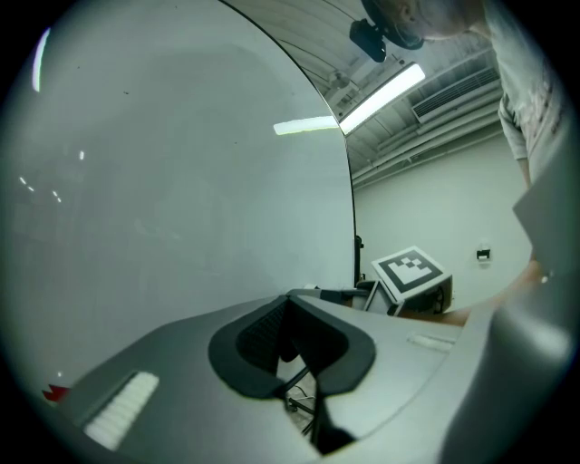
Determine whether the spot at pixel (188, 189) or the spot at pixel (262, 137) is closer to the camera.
the spot at pixel (188, 189)
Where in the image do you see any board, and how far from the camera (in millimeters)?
(180, 180), 85 millimetres
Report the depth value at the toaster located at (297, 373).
toaster not visible
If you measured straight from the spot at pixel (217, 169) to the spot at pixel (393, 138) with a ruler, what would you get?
roughly 2158 millimetres
